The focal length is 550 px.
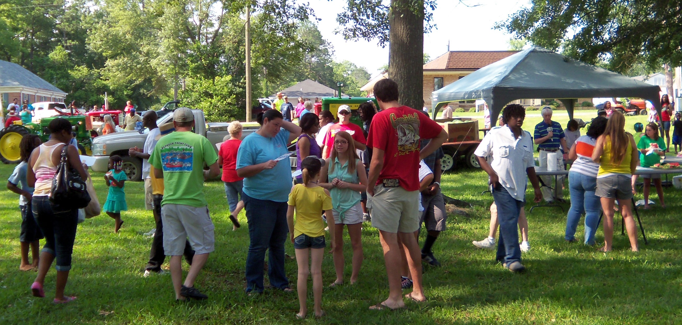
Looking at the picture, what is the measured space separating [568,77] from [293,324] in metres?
8.10

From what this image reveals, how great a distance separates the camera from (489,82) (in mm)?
10258

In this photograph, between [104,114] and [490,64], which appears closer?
[490,64]

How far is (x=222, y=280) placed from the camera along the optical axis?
5.80 m

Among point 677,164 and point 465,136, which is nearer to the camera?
point 677,164

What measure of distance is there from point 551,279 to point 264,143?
320 centimetres

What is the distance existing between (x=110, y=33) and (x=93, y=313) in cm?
5003

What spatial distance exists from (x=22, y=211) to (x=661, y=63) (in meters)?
13.9

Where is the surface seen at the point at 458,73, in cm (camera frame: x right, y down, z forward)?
(998, -753, 4697)

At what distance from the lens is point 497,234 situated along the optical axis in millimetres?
7613

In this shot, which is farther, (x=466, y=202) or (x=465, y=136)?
(x=465, y=136)

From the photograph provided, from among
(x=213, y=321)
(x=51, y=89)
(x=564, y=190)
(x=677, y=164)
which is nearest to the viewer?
(x=213, y=321)

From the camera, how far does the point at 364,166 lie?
550 centimetres

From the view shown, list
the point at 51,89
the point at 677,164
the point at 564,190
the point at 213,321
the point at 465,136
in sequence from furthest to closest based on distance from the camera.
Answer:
1. the point at 51,89
2. the point at 465,136
3. the point at 564,190
4. the point at 677,164
5. the point at 213,321

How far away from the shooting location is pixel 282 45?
1214 cm

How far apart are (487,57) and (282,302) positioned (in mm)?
47034

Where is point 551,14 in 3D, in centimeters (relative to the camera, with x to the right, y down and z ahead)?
(490, -345, 1289)

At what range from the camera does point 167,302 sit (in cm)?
492

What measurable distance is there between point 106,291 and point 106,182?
2.47 meters

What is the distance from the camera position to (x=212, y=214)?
367 inches

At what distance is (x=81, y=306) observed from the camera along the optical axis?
4.96m

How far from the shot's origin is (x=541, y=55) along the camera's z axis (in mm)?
11250

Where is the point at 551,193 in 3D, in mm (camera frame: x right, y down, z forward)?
(3763, 550, 9914)
